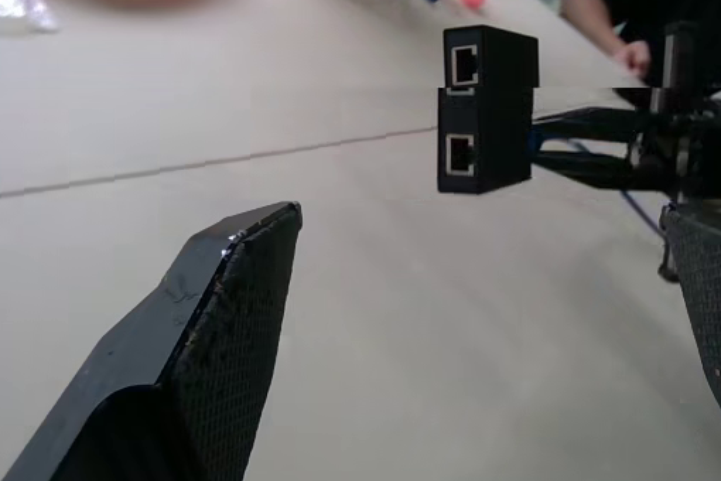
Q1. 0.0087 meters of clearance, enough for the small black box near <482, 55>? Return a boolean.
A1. False

